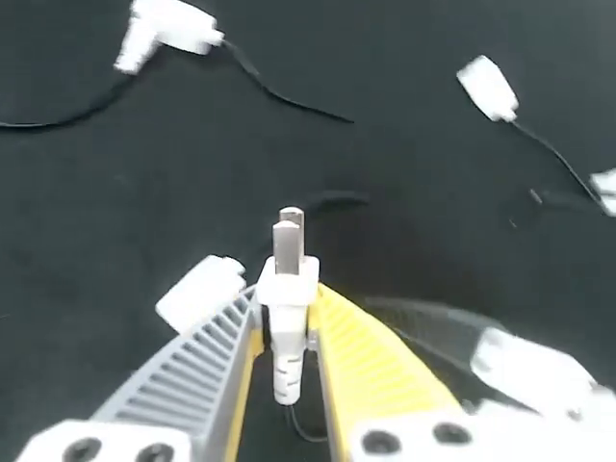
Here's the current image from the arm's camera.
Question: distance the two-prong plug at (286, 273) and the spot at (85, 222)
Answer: 22 centimetres

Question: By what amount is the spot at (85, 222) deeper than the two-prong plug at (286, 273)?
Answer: 17 centimetres

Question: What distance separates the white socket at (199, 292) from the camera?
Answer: 29 centimetres

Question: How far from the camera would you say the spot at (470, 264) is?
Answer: 38 centimetres

